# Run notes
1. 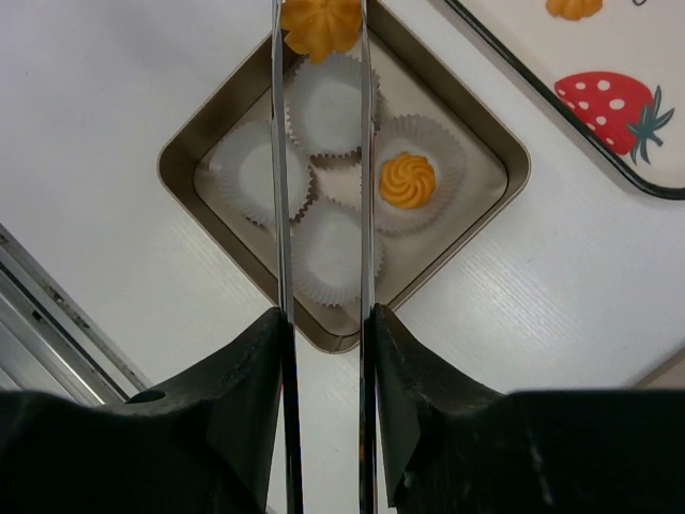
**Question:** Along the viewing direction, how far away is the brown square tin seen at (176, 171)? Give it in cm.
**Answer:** Looks like 30.0 cm.

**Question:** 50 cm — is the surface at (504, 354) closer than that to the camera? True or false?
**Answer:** True.

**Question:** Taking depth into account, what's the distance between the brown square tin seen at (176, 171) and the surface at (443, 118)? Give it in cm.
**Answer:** Around 19.7 cm.

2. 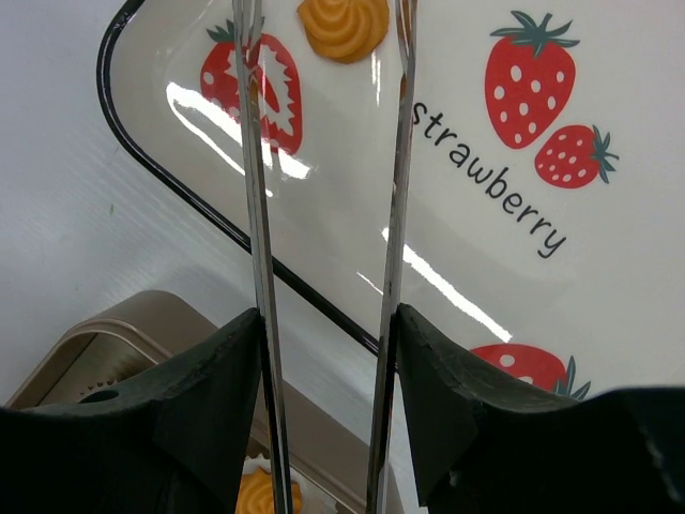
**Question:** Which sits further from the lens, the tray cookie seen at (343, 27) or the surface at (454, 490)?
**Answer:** The more distant is the tray cookie seen at (343, 27).

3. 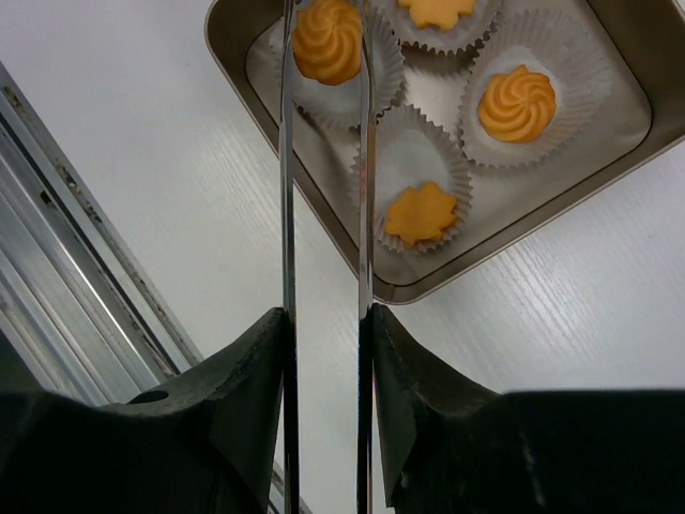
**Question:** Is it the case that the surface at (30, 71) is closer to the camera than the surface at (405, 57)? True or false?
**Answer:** False.

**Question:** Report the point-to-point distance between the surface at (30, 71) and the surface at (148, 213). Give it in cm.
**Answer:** I get 12.9 cm.

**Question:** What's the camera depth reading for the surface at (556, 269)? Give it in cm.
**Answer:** Around 25.1 cm.

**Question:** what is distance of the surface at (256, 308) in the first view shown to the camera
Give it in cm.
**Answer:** Estimated at 33.5 cm.

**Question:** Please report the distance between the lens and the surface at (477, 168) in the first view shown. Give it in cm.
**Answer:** Roughly 31.1 cm.

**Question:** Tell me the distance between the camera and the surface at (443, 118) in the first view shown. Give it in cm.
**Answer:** Maybe 30.8 cm.

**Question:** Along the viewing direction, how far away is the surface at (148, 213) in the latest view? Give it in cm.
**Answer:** The surface at (148, 213) in the latest view sits about 29.2 cm away.

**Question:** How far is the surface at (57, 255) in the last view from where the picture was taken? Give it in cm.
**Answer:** Looks like 30.8 cm.

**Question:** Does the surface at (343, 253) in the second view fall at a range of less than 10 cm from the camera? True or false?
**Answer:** False.

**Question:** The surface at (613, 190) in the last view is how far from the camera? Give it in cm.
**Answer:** The surface at (613, 190) in the last view sits about 24.0 cm away.

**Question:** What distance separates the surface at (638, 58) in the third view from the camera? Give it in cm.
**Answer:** 21.6 cm.

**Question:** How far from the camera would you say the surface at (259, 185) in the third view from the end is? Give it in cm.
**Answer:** Maybe 32.4 cm.

